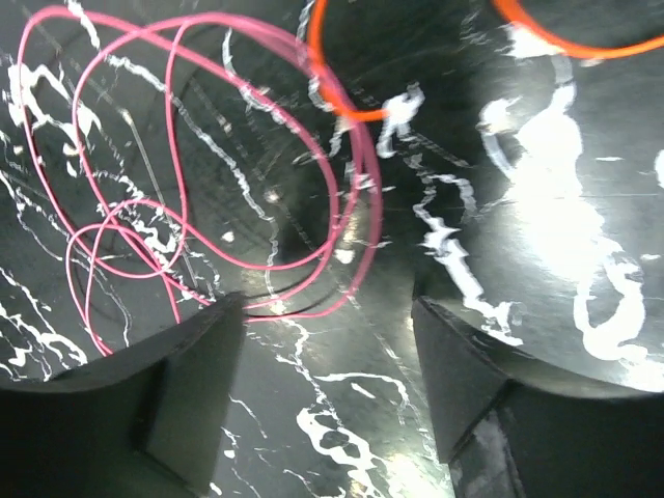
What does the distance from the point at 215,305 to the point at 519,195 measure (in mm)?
105

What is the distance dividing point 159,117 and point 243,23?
48 millimetres

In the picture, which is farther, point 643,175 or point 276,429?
point 276,429

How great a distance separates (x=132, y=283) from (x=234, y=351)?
0.265ft

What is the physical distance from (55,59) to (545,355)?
0.722 ft

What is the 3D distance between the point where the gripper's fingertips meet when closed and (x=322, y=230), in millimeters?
28

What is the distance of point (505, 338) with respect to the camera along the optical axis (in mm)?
154

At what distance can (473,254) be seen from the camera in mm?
145

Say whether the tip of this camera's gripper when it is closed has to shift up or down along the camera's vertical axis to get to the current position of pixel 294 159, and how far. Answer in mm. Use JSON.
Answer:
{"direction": "up", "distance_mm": 53}

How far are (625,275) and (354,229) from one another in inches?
3.69

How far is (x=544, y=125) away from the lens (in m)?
0.12

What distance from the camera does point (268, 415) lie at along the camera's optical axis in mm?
199

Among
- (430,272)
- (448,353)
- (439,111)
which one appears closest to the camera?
(448,353)

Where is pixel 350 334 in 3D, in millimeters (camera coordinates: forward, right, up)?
(170, 7, -34)

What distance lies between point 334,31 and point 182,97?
0.06 metres

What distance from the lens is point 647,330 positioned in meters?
0.14

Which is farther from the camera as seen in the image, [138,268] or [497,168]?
[138,268]

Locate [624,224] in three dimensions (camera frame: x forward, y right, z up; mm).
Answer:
(130, 94, 9)

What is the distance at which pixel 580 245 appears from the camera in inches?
5.32

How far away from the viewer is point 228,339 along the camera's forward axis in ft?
0.41

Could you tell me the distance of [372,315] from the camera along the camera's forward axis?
6.46 inches

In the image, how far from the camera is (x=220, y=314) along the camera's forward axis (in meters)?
0.12

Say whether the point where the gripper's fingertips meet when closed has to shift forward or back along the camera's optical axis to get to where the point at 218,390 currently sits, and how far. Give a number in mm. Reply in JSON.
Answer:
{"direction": "back", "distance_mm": 35}

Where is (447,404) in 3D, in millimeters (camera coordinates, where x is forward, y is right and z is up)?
(106, 30, -40)

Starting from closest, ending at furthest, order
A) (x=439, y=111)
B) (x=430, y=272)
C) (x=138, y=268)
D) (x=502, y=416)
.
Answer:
(x=502, y=416) → (x=439, y=111) → (x=430, y=272) → (x=138, y=268)

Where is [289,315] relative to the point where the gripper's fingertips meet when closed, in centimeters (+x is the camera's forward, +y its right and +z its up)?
(2.4, -1.7, -0.8)

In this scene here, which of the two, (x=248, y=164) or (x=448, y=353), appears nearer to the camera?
(x=448, y=353)
